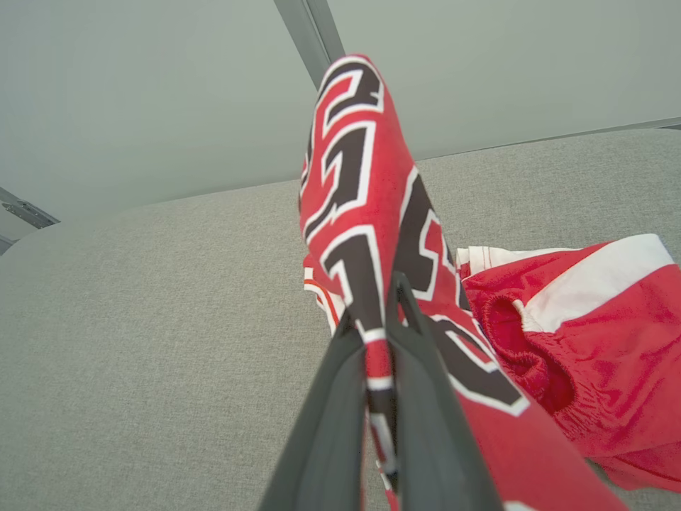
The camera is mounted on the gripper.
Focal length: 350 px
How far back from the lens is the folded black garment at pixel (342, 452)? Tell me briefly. I can't spot any folded black garment.
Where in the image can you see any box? The camera can't see the box from here.
What's the camera's distance to the garment at pixel (368, 213)? Answer in a sentence. In camera coordinates, the garment at pixel (368, 213) has a depth of 8.9 centimetres.
